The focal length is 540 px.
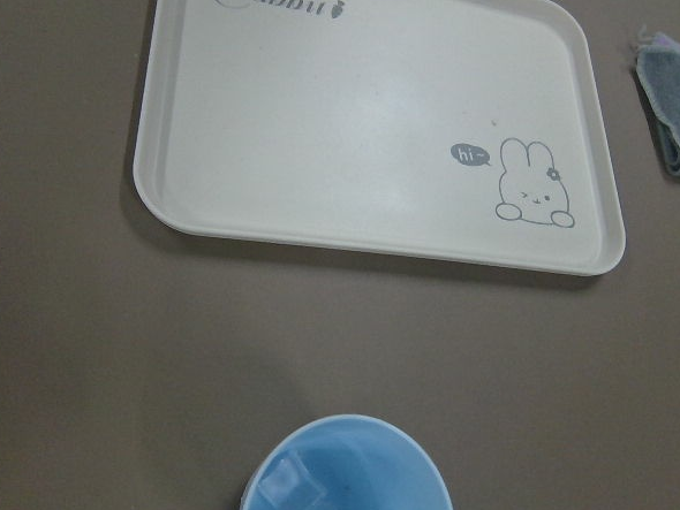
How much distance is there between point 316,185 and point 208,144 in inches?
2.57

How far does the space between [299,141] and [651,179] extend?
0.877 ft

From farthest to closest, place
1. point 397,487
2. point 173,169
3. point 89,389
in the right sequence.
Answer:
point 173,169 → point 89,389 → point 397,487

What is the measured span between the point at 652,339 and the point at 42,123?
386 mm

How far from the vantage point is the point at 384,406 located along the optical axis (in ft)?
0.922

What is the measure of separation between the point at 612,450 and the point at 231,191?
26.5 cm

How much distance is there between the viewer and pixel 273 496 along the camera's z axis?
247 millimetres

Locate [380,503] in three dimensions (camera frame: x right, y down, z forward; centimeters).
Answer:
(1.8, 10.9, 23.3)

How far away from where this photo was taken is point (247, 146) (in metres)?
0.307

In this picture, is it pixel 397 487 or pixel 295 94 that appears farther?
pixel 295 94

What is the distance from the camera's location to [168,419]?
0.249 m

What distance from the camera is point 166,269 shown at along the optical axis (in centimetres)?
27.2

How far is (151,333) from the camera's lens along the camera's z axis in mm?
259

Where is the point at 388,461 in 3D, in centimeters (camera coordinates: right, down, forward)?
(1.9, 8.2, 21.3)

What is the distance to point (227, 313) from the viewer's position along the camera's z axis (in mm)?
273

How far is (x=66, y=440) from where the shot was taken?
0.767 feet

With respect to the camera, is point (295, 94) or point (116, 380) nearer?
point (116, 380)

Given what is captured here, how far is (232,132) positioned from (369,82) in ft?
0.329

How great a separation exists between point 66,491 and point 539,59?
1.332 feet

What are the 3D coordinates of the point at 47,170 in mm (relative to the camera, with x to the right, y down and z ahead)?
(-149, -43, 271)

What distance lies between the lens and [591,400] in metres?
0.320

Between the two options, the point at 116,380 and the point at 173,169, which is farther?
the point at 173,169

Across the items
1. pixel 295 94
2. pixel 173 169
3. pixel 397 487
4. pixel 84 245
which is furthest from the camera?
pixel 295 94
